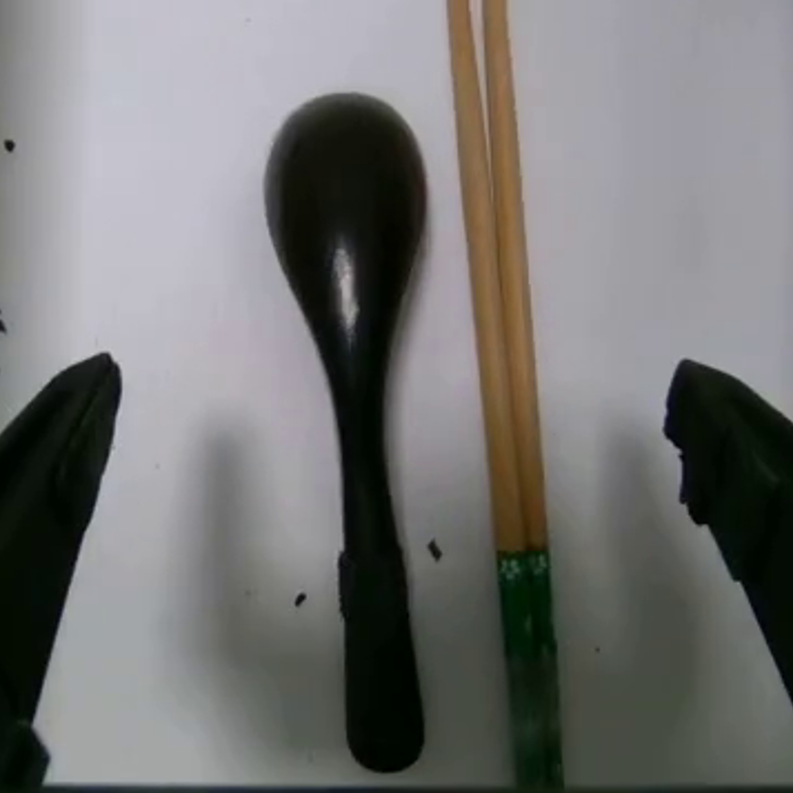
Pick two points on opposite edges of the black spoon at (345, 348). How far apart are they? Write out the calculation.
Real size ~ 15.2 cm
Edges: (345, 94), (345, 718)
Size in the image = 718 - 94 = 624 px
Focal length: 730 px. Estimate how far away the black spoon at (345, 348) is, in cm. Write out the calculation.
Distance = focal length * real size / size in the image = 730 * 15.2 / 624 = 17.8 cm
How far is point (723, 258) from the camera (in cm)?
17.5
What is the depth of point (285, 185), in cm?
16.5
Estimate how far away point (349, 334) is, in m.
0.16
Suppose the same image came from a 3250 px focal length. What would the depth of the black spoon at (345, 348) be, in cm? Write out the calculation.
Distance = focal length * real size / size in the image = 3250 * 15.2 / 624 = 79.2 cm
